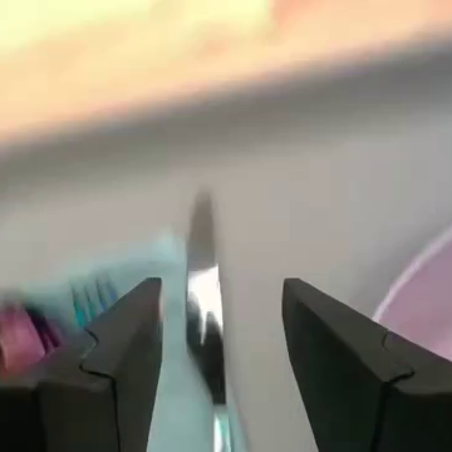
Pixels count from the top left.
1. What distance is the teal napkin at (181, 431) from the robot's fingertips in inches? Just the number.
4.9
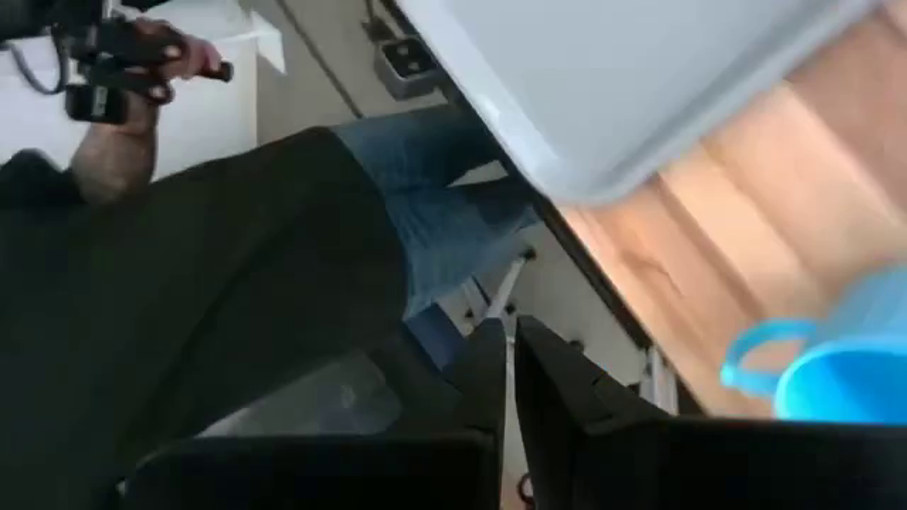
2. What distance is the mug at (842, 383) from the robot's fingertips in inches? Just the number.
10.1
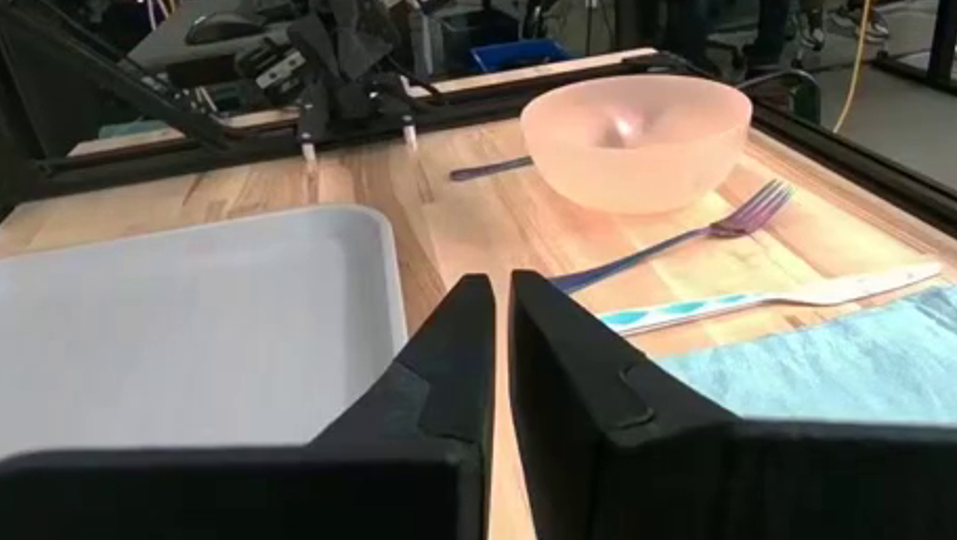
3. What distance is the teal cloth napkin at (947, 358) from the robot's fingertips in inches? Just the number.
12.7
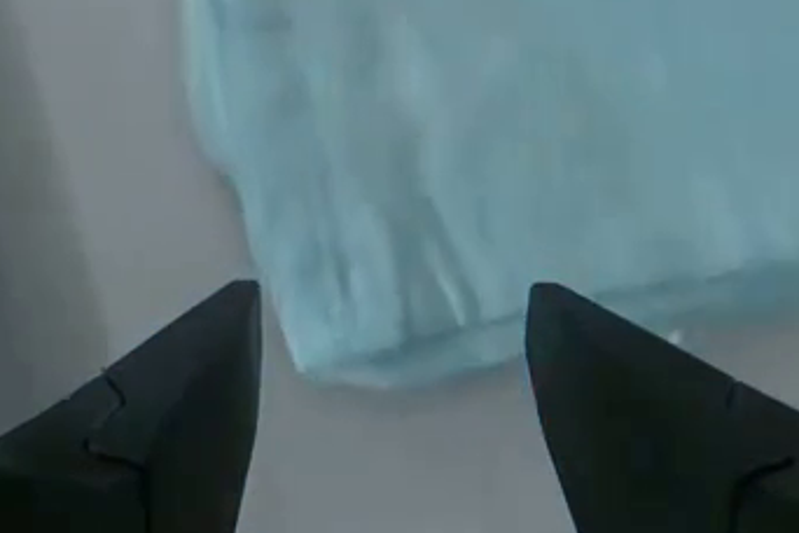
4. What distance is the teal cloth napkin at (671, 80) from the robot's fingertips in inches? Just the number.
4.9
